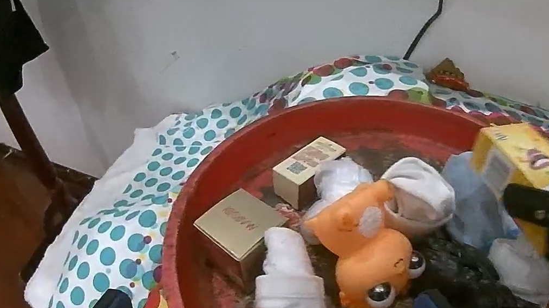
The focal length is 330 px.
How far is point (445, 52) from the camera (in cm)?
40.6
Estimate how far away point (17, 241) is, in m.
1.105
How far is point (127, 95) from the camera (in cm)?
76.4
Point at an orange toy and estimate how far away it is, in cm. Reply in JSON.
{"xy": [377, 264], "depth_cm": 17.5}
